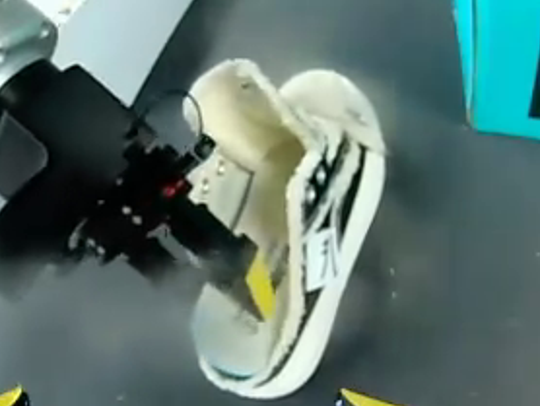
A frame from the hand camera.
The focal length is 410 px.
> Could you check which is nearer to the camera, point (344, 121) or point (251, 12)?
point (344, 121)
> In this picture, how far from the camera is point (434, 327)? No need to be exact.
0.25 meters
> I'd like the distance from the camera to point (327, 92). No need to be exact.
0.29 meters
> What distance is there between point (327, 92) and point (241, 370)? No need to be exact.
0.20 meters
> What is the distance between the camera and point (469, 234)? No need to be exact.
0.28 meters
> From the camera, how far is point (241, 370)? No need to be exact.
0.23 meters
